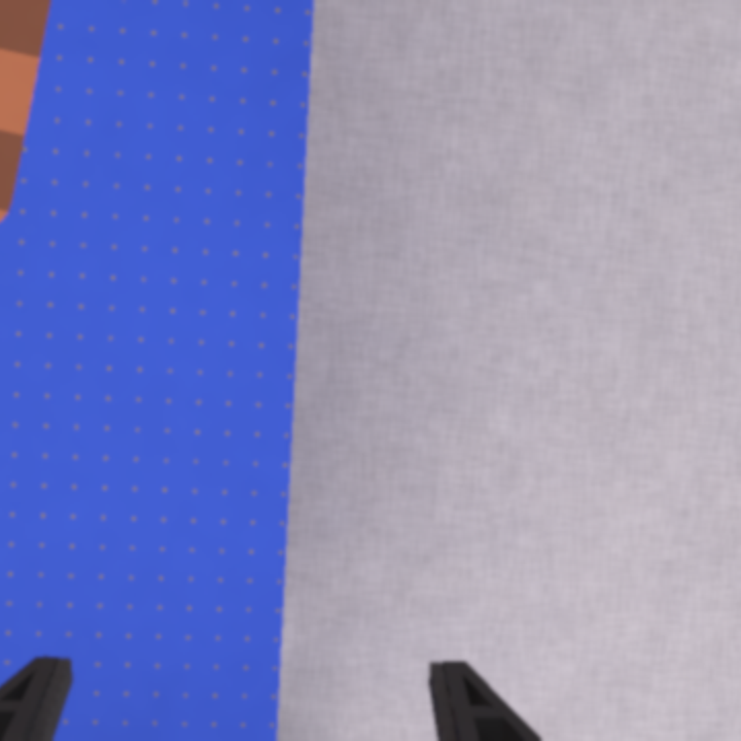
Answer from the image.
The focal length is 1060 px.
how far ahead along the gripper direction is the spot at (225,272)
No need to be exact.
8in
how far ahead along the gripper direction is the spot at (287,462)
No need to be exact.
7in
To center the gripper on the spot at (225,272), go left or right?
left
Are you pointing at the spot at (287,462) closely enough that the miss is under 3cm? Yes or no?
no
